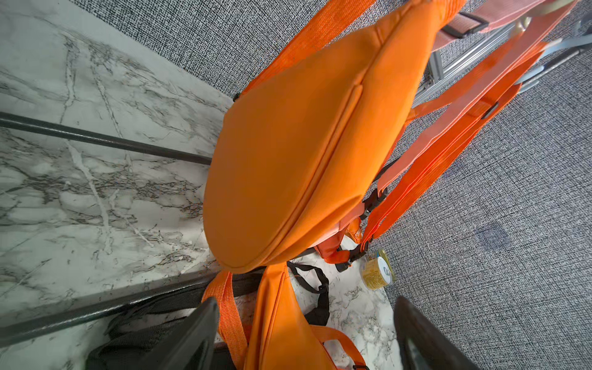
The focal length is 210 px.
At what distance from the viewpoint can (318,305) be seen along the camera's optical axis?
40.6 centimetres

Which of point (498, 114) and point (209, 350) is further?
point (498, 114)

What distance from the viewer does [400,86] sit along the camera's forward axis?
0.098 metres

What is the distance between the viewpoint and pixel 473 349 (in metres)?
0.569

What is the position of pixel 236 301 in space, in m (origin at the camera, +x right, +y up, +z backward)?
(-0.093, -0.146, -0.287)

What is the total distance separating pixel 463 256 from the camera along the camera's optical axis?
2.017 ft

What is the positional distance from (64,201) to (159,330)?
0.154 metres

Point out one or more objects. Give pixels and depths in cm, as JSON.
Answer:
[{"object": "strap", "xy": [229, 319], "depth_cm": 24.8}]

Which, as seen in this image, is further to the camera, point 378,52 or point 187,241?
point 187,241

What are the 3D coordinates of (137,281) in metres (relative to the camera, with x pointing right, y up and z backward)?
(-0.176, -0.092, -0.219)

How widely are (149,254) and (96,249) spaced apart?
0.148ft

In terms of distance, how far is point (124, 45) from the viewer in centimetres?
34.9

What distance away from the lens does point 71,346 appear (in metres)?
0.168

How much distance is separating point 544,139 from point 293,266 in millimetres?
730

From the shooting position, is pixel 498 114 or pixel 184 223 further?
pixel 498 114

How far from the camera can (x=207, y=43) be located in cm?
44.0

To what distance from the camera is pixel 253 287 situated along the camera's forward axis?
1.036 feet

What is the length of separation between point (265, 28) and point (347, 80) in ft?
1.509
